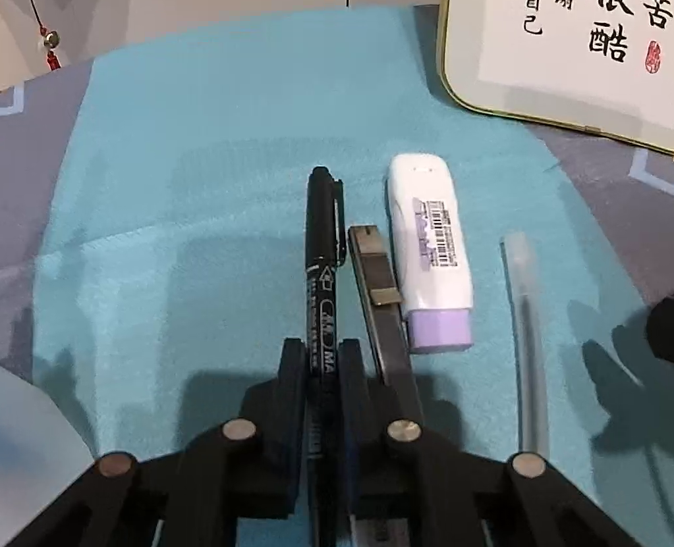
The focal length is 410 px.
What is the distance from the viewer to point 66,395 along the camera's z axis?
0.118 meters

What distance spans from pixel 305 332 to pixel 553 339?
0.299 ft

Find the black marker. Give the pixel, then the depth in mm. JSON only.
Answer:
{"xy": [323, 295], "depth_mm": 133}

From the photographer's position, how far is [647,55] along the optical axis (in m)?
0.159

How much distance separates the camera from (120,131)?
18.8cm

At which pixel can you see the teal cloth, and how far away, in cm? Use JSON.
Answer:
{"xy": [206, 190], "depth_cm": 16.6}

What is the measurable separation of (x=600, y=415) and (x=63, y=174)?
267 millimetres

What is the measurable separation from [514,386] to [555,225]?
78 mm

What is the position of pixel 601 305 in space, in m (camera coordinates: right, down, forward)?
(0.109, 0.014, 0.141)

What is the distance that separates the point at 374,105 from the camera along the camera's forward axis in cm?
19.7

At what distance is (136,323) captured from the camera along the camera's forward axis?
0.440 ft

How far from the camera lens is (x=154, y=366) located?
12.6 centimetres

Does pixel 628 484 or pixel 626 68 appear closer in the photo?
pixel 628 484

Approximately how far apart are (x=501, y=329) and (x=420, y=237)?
45 mm

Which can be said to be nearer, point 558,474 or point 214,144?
point 558,474

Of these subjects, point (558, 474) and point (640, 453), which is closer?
point (558, 474)

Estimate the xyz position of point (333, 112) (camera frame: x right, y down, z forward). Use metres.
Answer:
(-0.002, -0.081, 0.194)

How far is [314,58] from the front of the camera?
22.2cm

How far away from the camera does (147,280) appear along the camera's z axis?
143 mm
